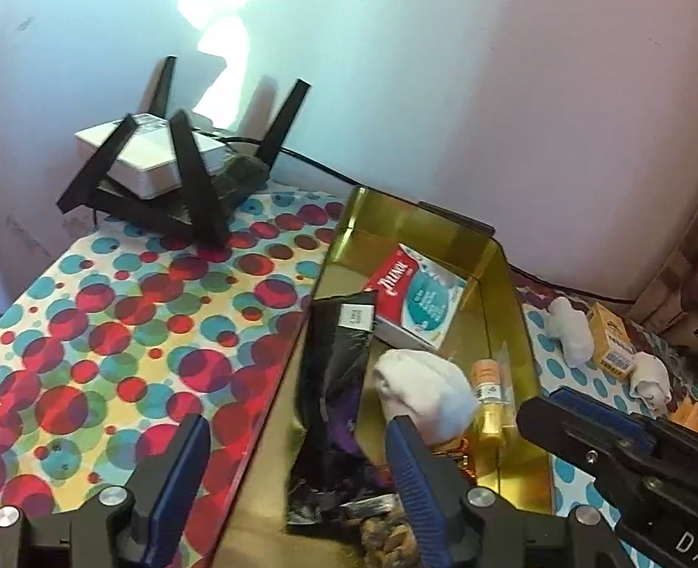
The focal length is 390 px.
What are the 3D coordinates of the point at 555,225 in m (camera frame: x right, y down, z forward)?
(0.261, -0.077, 0.430)

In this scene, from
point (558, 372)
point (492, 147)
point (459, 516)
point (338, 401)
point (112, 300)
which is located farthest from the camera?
point (492, 147)

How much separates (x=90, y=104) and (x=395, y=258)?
1.429ft

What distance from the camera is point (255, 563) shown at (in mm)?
137

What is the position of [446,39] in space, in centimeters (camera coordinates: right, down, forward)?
(10.7, -25.0, 32.8)

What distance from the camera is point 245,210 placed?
35.2 cm

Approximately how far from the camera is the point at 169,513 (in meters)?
0.066

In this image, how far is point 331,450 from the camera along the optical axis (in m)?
0.164

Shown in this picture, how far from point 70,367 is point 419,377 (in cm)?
20.2

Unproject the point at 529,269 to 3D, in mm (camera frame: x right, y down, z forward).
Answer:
(240, -23, 469)

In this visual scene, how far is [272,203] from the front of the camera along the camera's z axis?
1.211 feet

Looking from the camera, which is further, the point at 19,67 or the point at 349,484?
the point at 19,67

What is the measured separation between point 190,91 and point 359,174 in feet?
0.724

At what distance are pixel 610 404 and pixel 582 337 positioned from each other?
8.0 centimetres

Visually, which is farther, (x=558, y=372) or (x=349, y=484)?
(x=558, y=372)

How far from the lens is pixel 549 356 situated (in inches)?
13.14

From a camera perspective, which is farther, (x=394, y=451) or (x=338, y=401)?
(x=338, y=401)

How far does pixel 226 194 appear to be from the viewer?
0.315m

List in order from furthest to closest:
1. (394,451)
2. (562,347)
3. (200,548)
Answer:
(562,347), (200,548), (394,451)

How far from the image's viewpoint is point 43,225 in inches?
19.72

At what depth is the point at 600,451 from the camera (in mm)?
99

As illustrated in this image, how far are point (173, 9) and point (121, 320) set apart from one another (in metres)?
0.355

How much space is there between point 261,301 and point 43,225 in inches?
20.64
